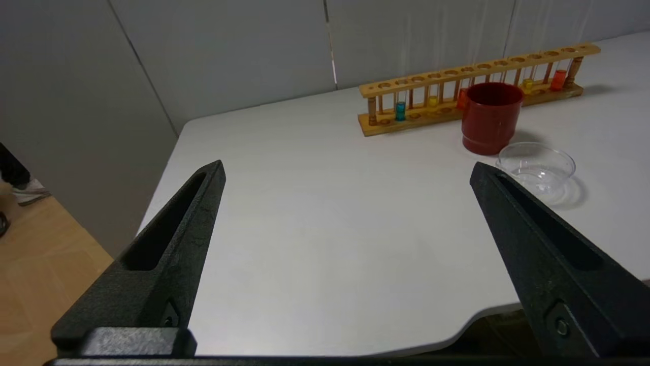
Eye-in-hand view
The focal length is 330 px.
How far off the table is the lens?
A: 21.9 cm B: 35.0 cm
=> B
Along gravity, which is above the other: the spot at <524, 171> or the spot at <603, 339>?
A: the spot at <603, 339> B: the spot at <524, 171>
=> A
